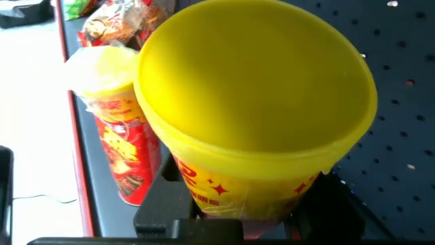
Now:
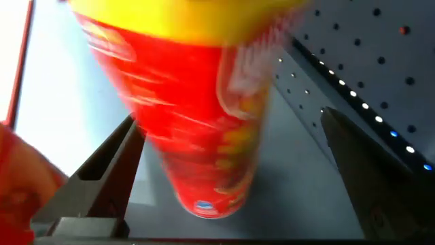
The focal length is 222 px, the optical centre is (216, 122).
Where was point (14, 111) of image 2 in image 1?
[79, 141]
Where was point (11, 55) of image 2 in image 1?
[65, 105]
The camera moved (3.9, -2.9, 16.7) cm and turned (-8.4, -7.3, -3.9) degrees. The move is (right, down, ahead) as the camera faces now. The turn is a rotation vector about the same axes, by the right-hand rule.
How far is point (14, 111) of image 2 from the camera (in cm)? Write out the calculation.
In image 1: (79, 141)
Lens distortion: small
With the camera's turn undone = (79, 141) rotated by (8.4, 7.3, 3.9) degrees = (115, 100)
Parallax in x = 115 - 14 = 101 px
Pixels from centre = 115 - 216 = -101 px
Depth = (focal length * move right - pixels from centre * move ahead) / parallax = (222 * 3.9 - (-101) * 16.7) / 101 = (865.8 - (-1686.7)) / 101 = 2552.5 / 101 = 25.3 cm
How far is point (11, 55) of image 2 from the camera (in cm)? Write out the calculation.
In image 1: (65, 105)
Lens distortion: small
With the camera's turn undone = (65, 105) rotated by (8.4, 7.3, 3.9) degrees = (103, 65)
Parallax in x = 103 - 11 = 92 px
Pixels from centre = 103 - 216 = -113 px
Depth = (focal length * move right - pixels from centre * move ahead) / parallax = (222 * 3.9 - (-113) * 16.7) / 92 = (865.8 - (-1887.1)) / 92 = 2752.9 / 92 = 29.9 cm
